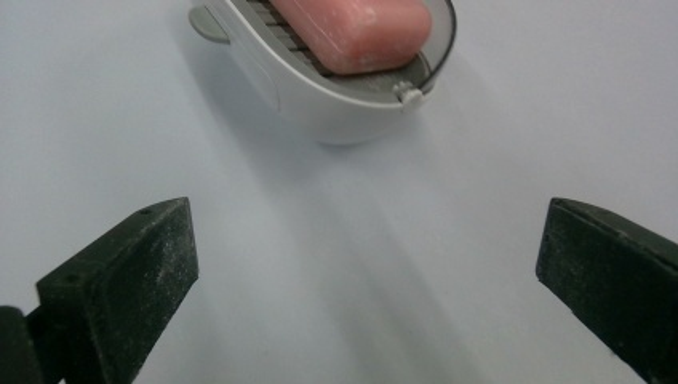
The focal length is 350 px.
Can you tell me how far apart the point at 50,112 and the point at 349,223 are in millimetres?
164

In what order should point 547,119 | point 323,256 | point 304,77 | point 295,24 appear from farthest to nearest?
point 547,119
point 323,256
point 295,24
point 304,77

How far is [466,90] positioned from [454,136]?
1.22 inches

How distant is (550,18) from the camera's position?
0.212 metres

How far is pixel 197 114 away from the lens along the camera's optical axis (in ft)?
0.589

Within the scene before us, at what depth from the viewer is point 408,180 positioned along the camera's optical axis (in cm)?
16.9

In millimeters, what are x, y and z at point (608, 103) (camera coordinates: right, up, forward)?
(148, 49, 189)

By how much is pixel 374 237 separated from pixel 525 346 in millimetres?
76

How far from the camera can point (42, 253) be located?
0.151 metres

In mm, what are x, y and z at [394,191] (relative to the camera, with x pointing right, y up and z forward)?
(27, 0, 166)

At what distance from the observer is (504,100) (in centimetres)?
18.8

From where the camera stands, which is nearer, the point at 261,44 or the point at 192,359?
the point at 261,44

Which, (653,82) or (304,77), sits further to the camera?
(653,82)

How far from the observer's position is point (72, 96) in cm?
18.2

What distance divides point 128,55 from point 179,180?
0.283 ft

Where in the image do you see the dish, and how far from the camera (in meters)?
[336,104], 0.116 meters

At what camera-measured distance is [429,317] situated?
14.6 cm

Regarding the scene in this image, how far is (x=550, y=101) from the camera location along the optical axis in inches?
7.42

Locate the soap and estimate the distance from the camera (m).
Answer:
[360, 26], 0.121 m
